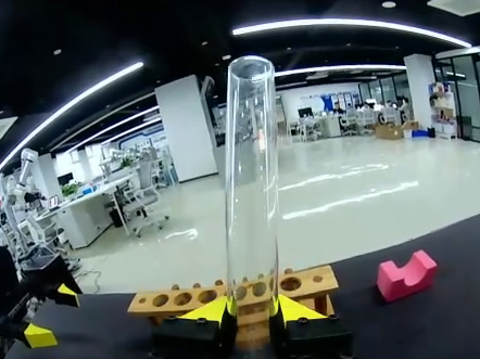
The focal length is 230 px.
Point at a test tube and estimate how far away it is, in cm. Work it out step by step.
Location: (250, 124)
Edge pixels: (227, 253), (277, 253)
Span in the image = 277 - 227 = 50 px
Real span: about 2.1 cm
Depth = focal length * real span / span in the image = 230 * 2.1 / 50 = 9.7 cm
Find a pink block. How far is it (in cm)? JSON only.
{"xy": [398, 282], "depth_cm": 24.2}
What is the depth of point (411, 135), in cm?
478.9
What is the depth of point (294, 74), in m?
5.279
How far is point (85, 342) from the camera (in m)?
0.262
